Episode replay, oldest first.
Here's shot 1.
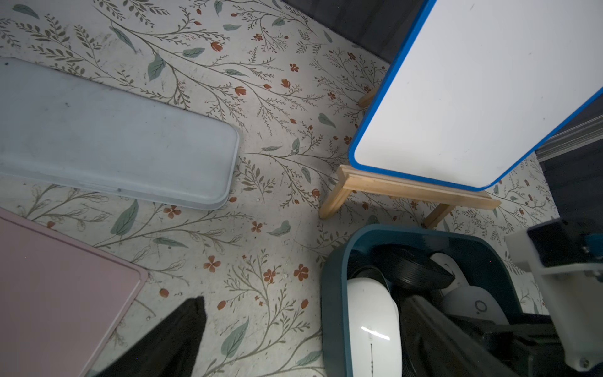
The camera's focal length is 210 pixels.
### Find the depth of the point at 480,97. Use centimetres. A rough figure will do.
About 17 centimetres.

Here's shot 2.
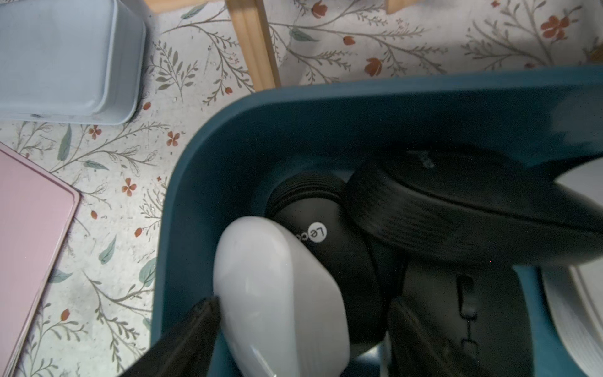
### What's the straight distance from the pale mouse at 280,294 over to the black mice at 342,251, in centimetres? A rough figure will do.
About 4 centimetres.

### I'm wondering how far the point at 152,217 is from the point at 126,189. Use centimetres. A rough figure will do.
About 3 centimetres.

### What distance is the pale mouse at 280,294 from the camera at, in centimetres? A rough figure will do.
About 8 centimetres.

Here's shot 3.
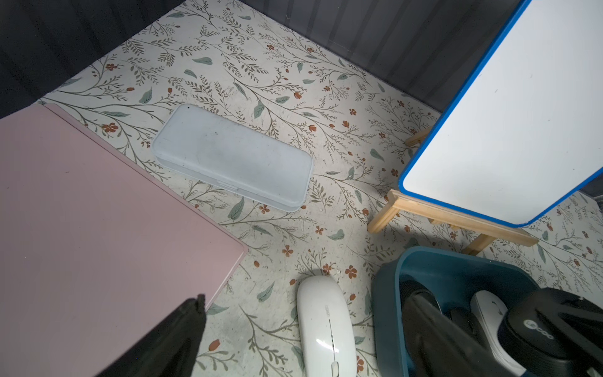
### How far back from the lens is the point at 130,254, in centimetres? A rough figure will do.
About 23 centimetres.

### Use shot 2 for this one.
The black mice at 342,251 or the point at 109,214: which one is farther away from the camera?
The point at 109,214.

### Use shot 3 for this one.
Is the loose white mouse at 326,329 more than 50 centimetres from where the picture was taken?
No.

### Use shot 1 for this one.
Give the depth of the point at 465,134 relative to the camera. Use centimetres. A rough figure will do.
About 20 centimetres.

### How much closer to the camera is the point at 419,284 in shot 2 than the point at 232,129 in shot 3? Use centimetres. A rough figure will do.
19 centimetres.

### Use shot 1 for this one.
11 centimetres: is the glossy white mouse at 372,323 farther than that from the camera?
Yes.

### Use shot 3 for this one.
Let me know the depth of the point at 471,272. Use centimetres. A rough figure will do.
About 31 centimetres.

